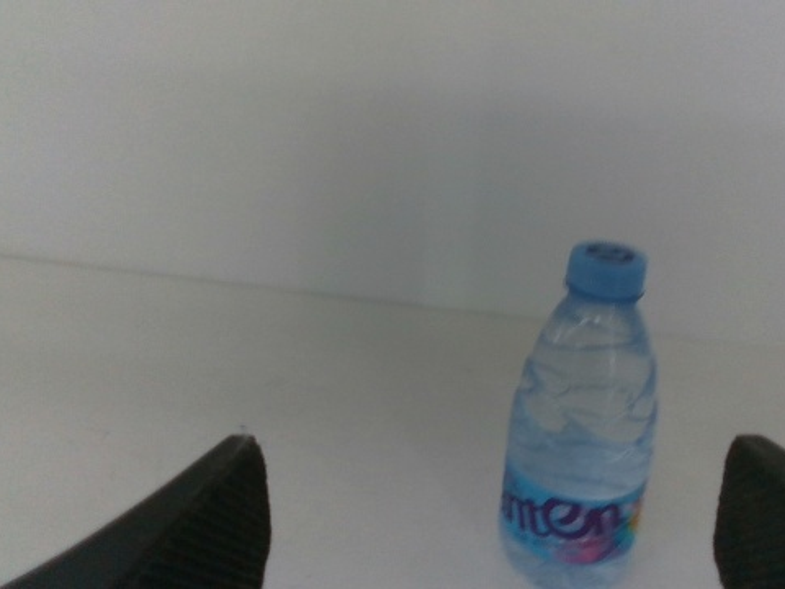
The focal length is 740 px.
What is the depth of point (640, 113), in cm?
52.7
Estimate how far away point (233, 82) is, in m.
0.551
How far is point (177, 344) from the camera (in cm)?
52.8
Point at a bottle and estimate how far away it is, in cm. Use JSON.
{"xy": [586, 427], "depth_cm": 30.9}
